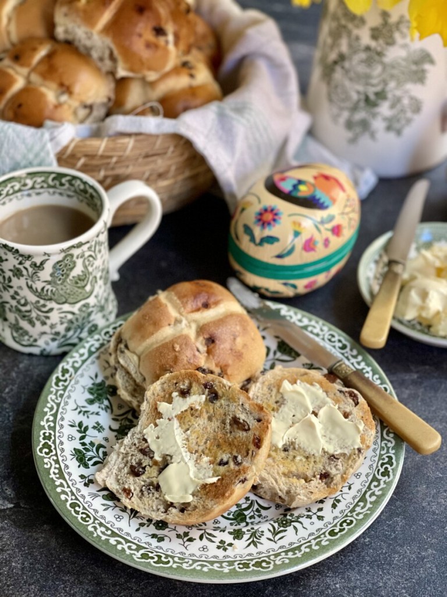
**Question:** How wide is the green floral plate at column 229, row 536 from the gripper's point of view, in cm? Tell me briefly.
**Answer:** Around 18.8 centimeters, I'd say.

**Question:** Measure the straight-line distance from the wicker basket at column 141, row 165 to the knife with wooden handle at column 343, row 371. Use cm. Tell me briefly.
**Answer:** I get 19.9 centimeters.

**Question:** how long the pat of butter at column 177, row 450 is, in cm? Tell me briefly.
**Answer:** 5.7 centimeters end to end.

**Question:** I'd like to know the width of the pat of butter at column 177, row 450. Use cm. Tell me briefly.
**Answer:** 2.9 centimeters, roughly.

